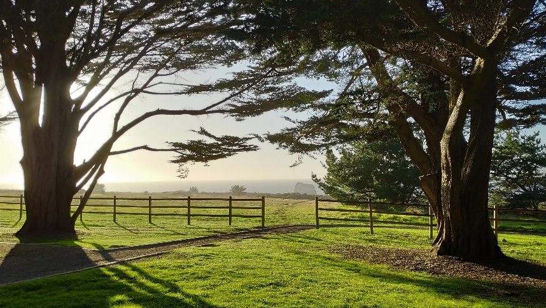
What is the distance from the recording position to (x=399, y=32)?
756 cm

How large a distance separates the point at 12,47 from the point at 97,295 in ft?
29.9

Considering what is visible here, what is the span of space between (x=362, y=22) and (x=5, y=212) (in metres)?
21.6

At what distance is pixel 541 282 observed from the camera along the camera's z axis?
7061mm

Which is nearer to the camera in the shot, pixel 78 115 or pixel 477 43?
pixel 477 43

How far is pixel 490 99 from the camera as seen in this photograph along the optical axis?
822 cm

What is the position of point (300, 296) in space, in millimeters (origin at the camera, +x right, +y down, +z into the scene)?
(344, 1811, 5547)

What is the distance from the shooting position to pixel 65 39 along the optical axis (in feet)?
41.8

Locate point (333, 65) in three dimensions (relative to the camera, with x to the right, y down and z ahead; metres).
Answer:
(1.38, -2.01, 9.82)

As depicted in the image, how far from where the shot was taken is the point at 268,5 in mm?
6132

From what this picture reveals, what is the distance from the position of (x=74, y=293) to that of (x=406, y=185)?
19705mm

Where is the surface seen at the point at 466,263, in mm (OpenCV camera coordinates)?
(3585, 2019, 8113)

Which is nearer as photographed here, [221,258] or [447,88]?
[221,258]

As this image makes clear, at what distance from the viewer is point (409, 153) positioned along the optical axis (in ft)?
32.9

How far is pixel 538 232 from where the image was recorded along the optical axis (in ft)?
35.8

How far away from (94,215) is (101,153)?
8150 millimetres

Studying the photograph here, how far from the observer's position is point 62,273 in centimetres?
690

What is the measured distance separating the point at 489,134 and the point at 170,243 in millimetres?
7293

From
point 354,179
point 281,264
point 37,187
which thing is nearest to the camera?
point 281,264

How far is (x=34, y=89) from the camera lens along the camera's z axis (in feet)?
42.0

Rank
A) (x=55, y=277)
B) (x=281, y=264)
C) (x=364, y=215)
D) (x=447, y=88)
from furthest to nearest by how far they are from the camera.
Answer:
(x=364, y=215) → (x=447, y=88) → (x=281, y=264) → (x=55, y=277)

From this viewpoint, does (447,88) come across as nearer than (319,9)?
No

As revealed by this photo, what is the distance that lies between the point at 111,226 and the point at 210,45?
7.62 metres
